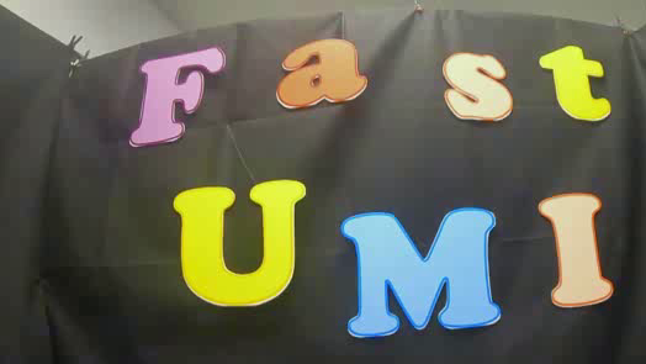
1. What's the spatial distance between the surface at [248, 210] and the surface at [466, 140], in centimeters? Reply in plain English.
Best guess: 57.7cm.
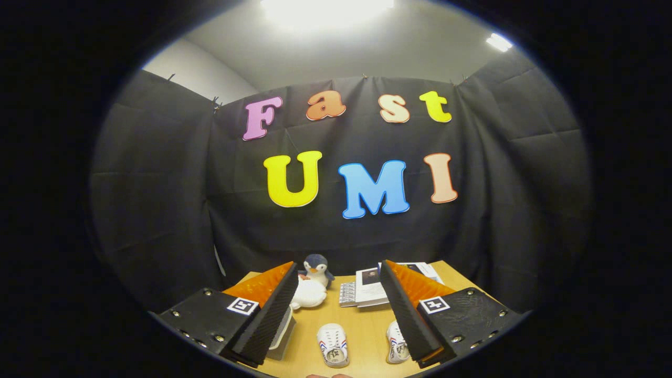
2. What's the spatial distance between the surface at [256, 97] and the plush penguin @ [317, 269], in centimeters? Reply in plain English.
Best guess: 139.0cm.
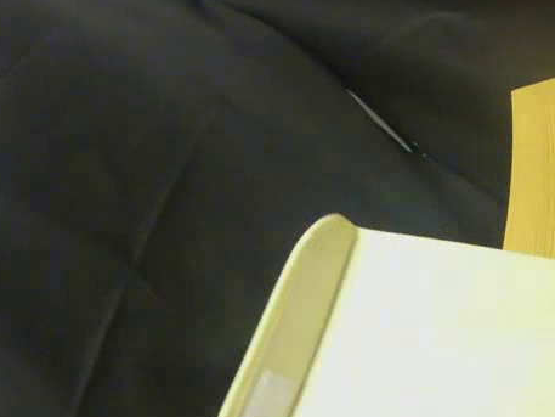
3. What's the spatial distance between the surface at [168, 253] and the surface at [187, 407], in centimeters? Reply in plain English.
Best guess: 30.2cm.
